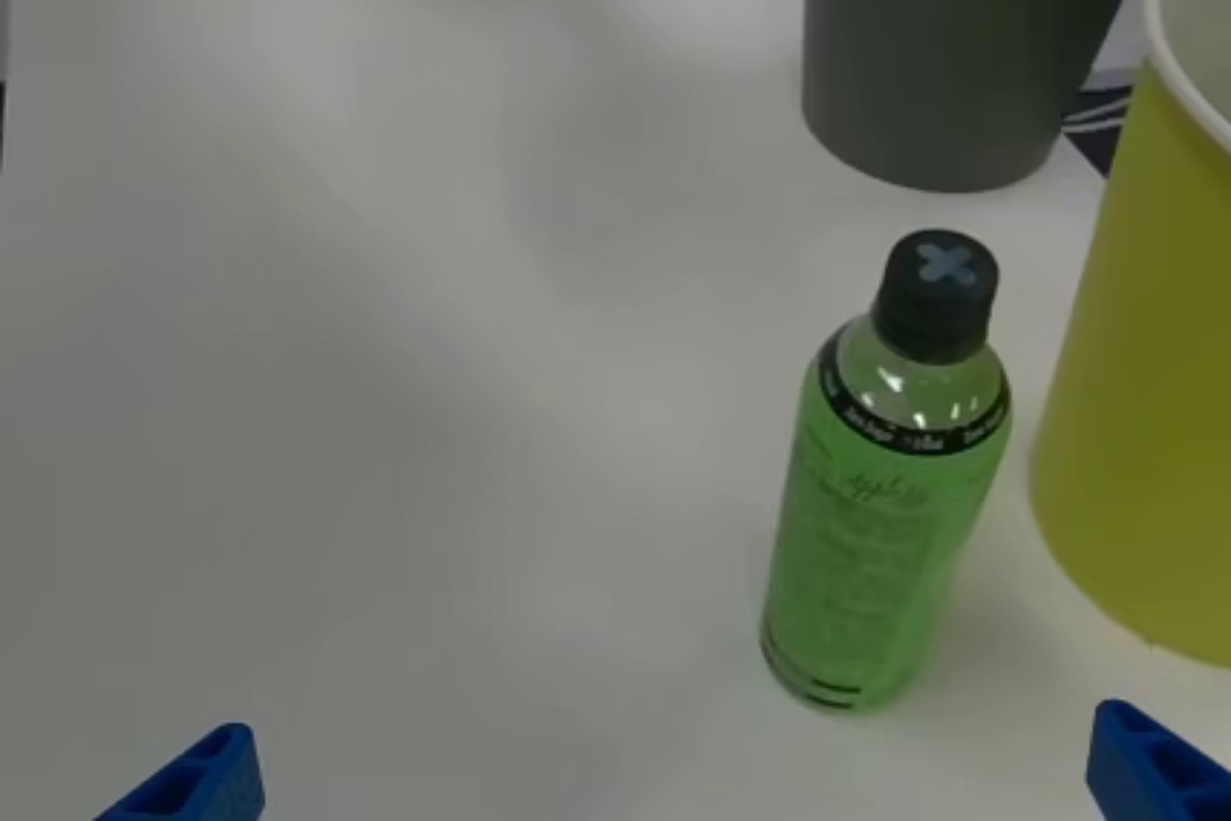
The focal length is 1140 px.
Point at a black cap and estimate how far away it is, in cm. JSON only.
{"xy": [929, 298], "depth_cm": 29.5}
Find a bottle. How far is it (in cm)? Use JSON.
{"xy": [900, 430], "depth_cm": 31.6}
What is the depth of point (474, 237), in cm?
60.8
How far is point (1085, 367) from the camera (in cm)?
42.7
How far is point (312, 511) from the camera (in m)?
0.48
